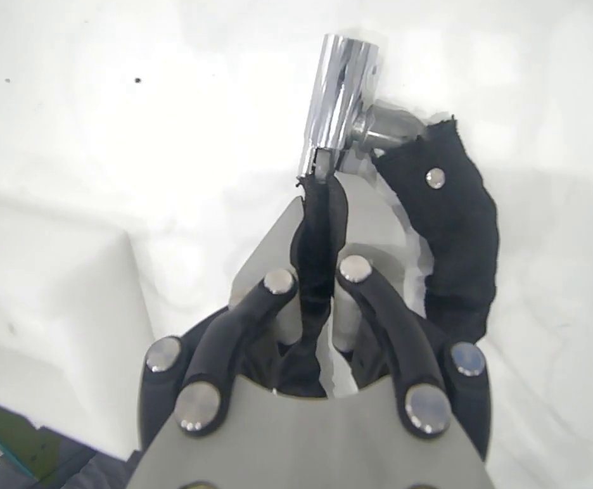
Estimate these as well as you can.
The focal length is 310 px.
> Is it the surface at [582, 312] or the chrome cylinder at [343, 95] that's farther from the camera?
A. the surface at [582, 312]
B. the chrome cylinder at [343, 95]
A
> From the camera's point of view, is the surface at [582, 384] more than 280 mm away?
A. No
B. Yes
A
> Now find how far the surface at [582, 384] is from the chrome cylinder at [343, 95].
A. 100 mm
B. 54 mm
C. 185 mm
C
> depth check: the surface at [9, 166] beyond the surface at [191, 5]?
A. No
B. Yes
B
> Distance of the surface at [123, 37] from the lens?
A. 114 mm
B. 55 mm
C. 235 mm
A
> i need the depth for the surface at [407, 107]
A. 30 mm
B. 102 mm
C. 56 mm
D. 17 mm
B
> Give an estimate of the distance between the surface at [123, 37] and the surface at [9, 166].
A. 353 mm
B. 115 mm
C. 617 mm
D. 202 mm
B
